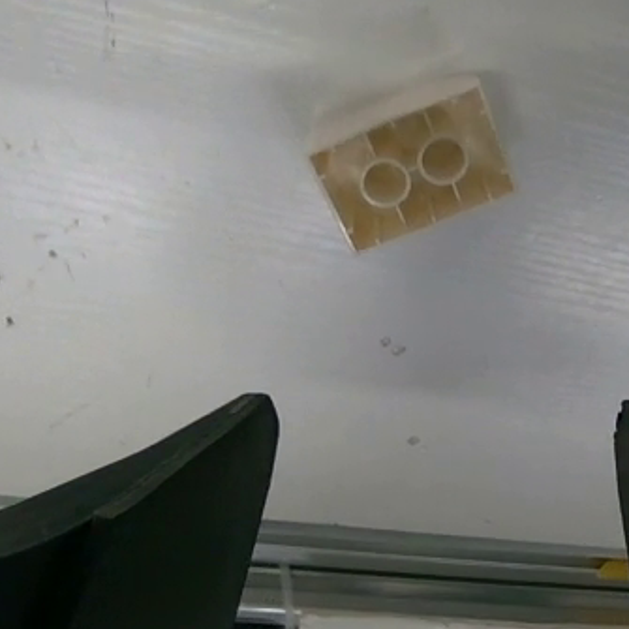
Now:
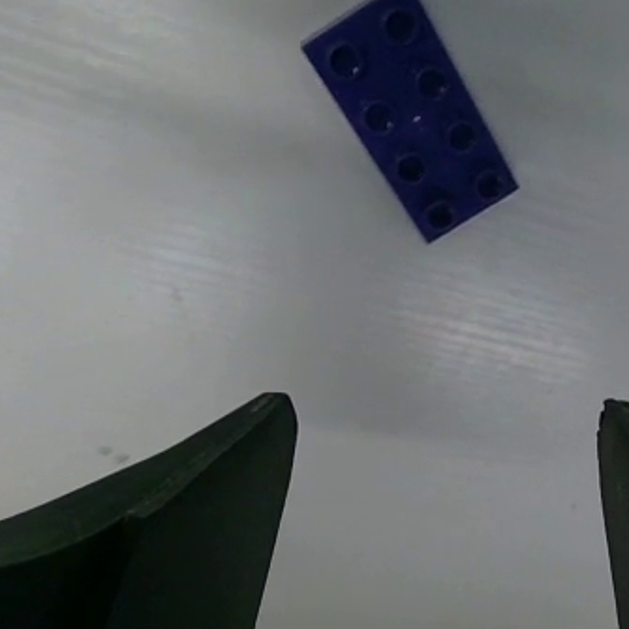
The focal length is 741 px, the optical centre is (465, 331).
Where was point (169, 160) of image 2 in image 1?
[467, 30]
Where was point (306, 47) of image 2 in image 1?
out of view
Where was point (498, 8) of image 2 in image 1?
out of view
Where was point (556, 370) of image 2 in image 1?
out of view
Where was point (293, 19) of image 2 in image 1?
out of view
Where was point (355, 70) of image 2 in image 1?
out of view
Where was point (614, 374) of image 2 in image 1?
out of view
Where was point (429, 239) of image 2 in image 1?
out of view
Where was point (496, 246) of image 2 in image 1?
out of view
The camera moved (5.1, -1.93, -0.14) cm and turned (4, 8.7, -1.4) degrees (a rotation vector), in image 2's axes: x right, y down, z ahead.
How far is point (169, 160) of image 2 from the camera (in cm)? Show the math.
In image 1: (467, 30)
Lens distortion: small
With the camera's turn undone = (467, 30) rotated by (-4, -8.7, 1.4) degrees = (362, 85)
Disparity in x = 362 - 169 = 193 px
Pixels from centre = 362 - 465 = -103 px
Depth = (focal length * move right - pixels from centre * move ahead) / disparity = (741 * 5.1 - (-103) * (-0.14)) / 193 = (3779.1 - 14.42) / 193 = 3764.68 / 193 = 19.5 cm
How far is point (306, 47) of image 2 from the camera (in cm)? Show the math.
In image 1: out of view, so can't triangulate
Estimated depth ~ 18.1 cm
